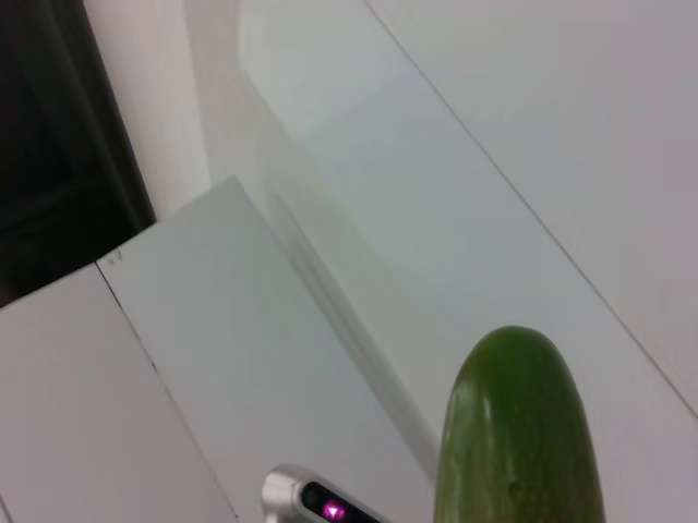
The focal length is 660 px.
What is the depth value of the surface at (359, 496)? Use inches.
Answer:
47.5 in
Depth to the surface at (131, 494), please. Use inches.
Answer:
49.8 in
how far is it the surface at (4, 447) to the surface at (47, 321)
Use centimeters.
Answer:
25.6 cm
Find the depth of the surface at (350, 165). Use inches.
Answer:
34.3 in
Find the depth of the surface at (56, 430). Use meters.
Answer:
1.305 m
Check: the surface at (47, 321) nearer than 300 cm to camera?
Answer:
yes
